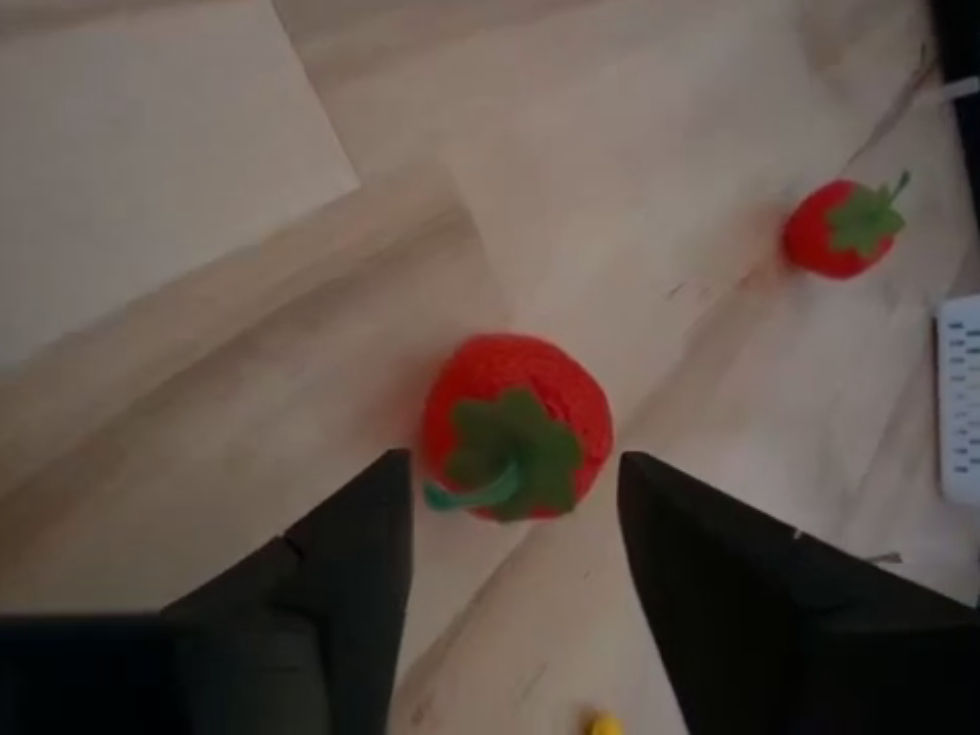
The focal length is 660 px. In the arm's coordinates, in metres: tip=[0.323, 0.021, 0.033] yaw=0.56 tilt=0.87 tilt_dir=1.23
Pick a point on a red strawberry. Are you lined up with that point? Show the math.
Red strawberry: pixel (513, 425)
Going straight down, the gripper lands at: (445, 487)
Offset right in the image ≈ 0.009 m
Offset up in the image ≈ 0.011 m
Image right, in the arm's axes = (cos(yaw), sin(yaw)) = (cos(0.56), sin(0.56)) = (0.847, 0.531)
Image up, in the arm's axes = (-sin(yaw), cos(yaw)) = (-0.531, 0.847)
Move = offset right × image right + offset up × image up = 0.009 × (0.847, 0.531) + 0.011 × (-0.531, 0.847) = (0.002, 0.014) m
Goal = tip + move = (0.323, 0.021) + (0.002, 0.014) = (0.325, 0.035) m
Distance to move = √(0.002² + 0.014²) = 0.014 m
Lined up (within 0.02 m)? 0.014 < 0.02, so yes
